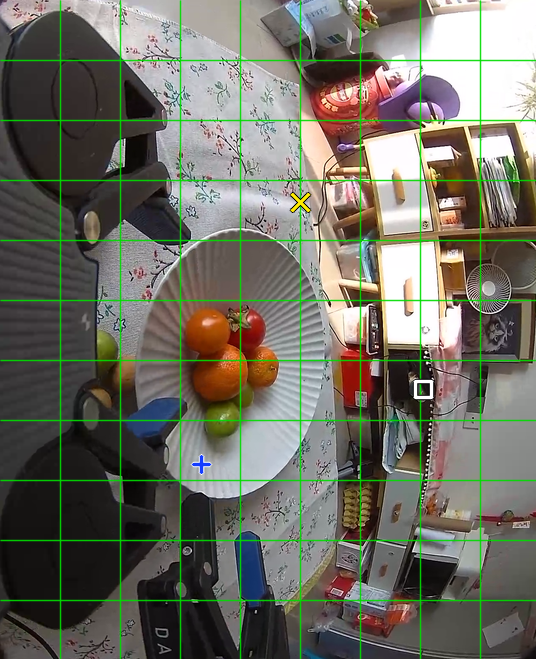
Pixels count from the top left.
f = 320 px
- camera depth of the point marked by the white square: 1032 millimeters
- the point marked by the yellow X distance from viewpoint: 367 millimeters
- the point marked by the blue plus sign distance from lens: 210 millimeters
